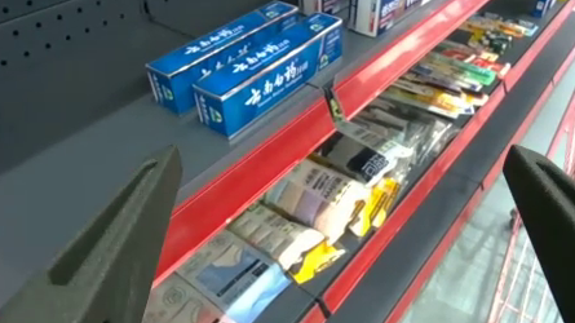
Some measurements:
Guess how far pixel (465, 34) is from the lens. 135.8cm
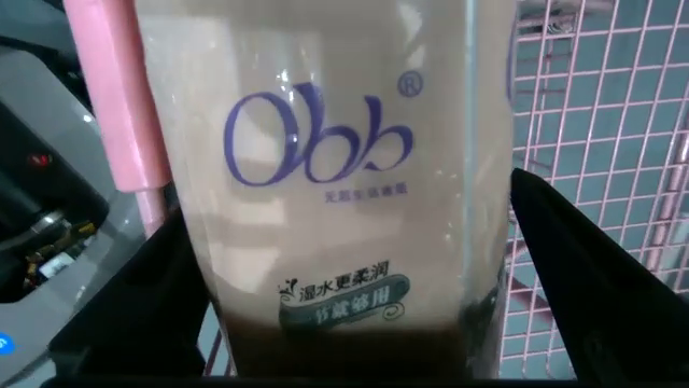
Guess how far pixel (33, 287) is from the lens. 64.2cm
